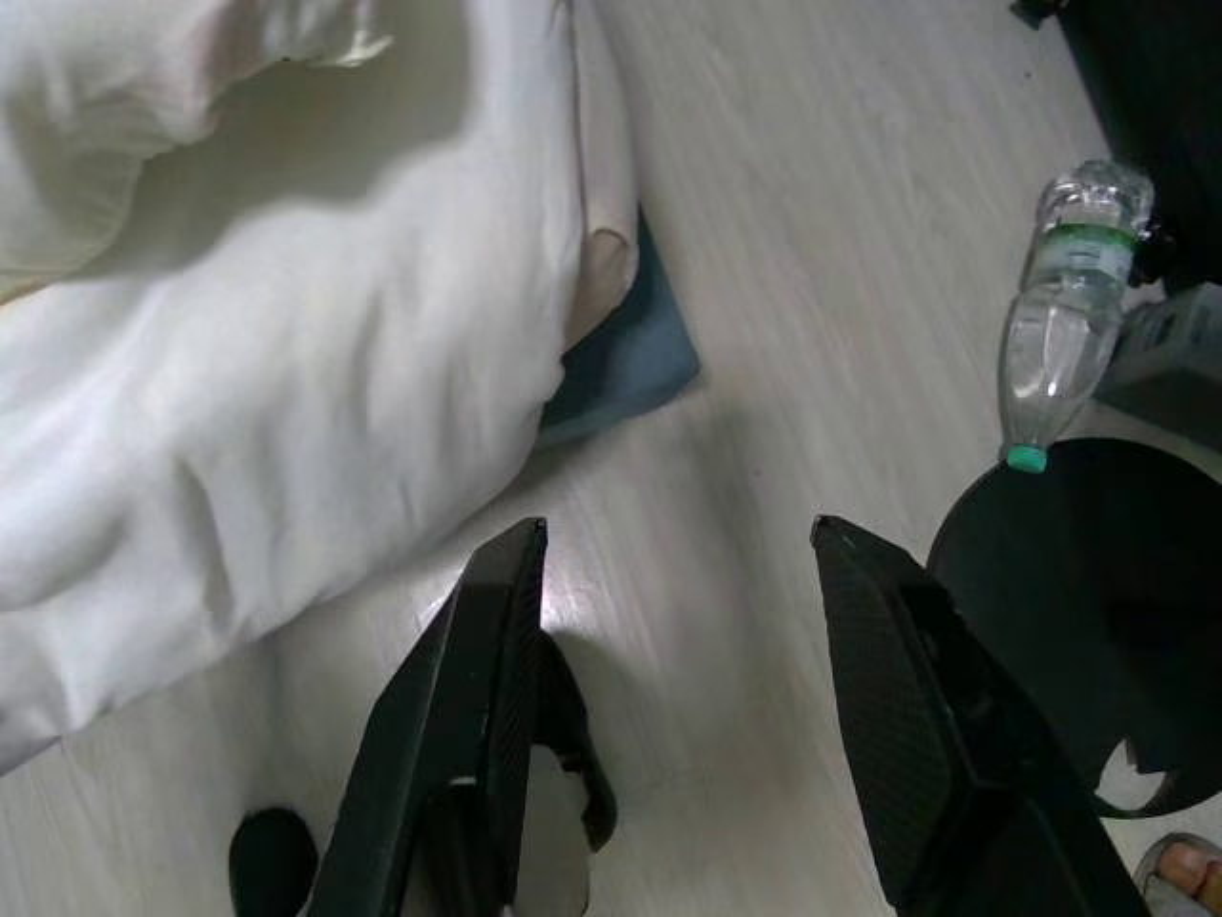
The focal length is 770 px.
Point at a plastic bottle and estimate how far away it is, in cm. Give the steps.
Pixel: (1062, 325)
Opposite edges: (1024, 470), (1107, 162)
Span in the image = sqrt((1107 - 1024)^2 + (470 - 162)^2) = 319 px
Physical span: about 24.8 cm
Distance from the camera = focal length * physical span / span in the image = 770 * 24.8 / 319 = 59.9 cm
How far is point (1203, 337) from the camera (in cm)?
53.1
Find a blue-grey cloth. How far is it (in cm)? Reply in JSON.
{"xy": [638, 358], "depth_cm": 44.2}
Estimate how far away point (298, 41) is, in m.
0.164
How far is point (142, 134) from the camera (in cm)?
16.4
